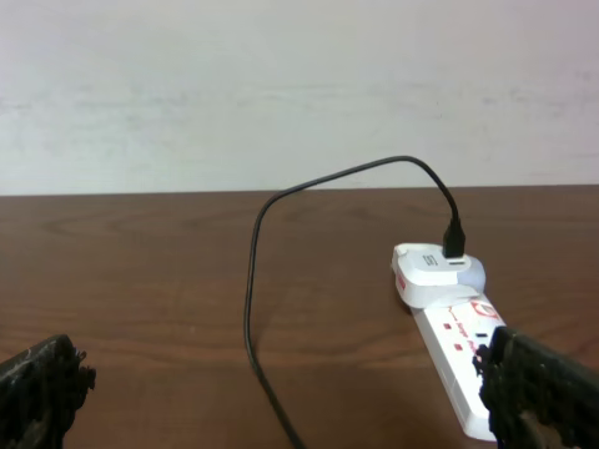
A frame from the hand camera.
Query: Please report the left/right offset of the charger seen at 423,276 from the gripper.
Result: right by 4.8 inches
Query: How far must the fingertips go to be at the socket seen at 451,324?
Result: 10.6 inches
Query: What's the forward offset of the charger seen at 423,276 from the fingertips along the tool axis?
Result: 8.4 inches
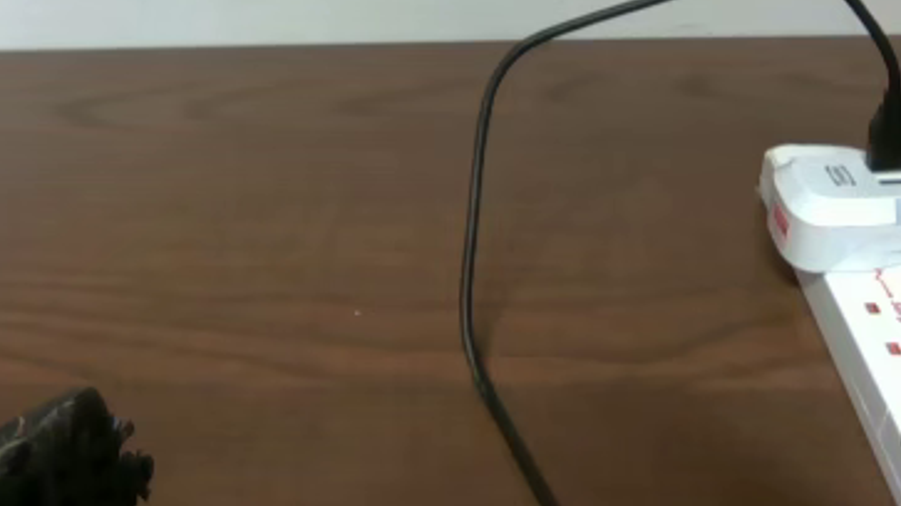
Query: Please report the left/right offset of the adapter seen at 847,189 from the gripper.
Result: right by 5.4 inches
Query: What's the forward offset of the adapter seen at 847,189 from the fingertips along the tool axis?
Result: 8.8 inches
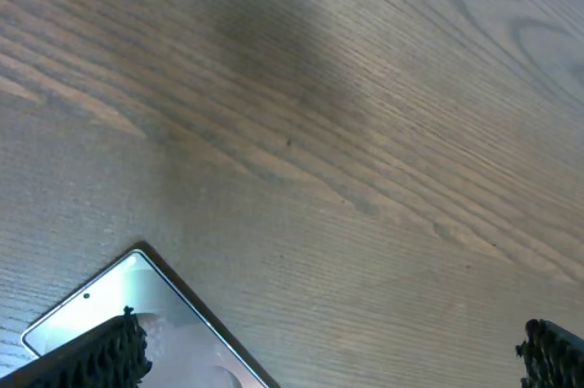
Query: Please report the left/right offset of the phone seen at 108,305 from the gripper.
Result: left by 5.6 inches
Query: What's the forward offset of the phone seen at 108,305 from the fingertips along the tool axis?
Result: 4.6 inches
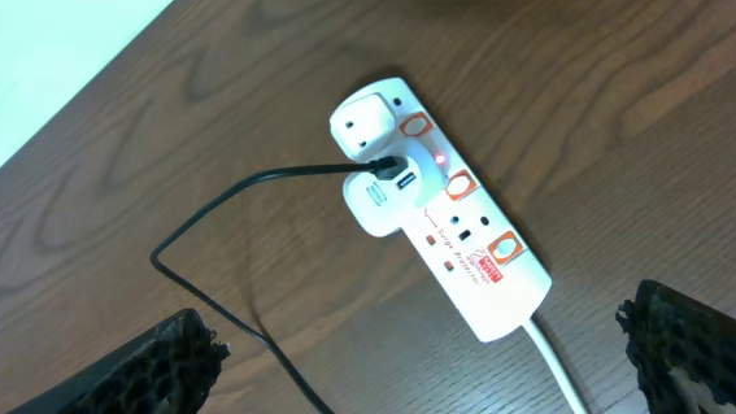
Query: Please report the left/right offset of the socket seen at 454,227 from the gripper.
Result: right by 1.4 inches
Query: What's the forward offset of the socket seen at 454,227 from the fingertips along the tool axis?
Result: 7.3 inches
